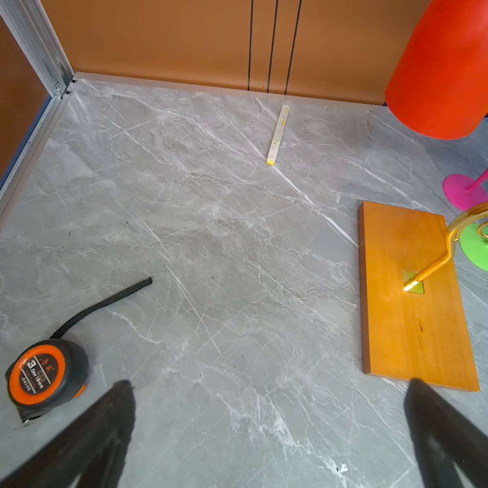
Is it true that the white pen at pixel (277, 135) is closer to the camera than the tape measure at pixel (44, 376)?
No

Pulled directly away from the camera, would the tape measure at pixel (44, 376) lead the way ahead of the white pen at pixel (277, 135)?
No

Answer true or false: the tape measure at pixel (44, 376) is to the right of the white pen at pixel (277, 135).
False

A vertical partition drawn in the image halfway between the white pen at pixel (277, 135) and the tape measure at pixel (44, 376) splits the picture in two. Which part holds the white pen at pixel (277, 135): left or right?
Right

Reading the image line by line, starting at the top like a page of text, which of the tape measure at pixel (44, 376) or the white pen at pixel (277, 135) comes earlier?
The white pen

